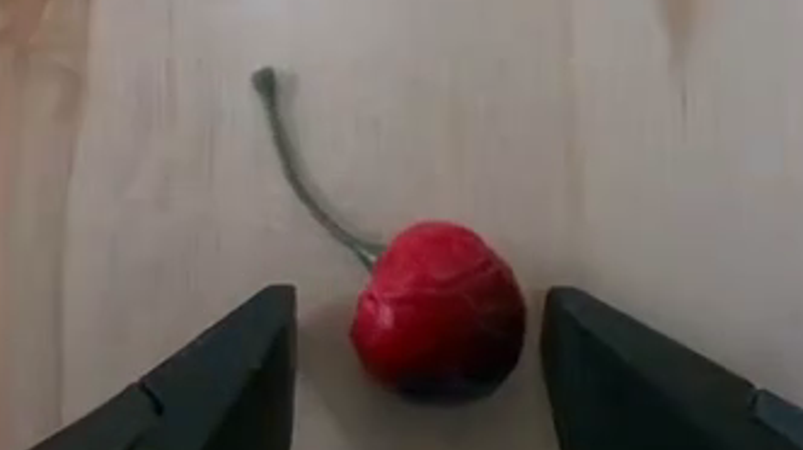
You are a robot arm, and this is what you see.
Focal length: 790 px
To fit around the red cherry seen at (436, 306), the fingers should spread 0.9 in.
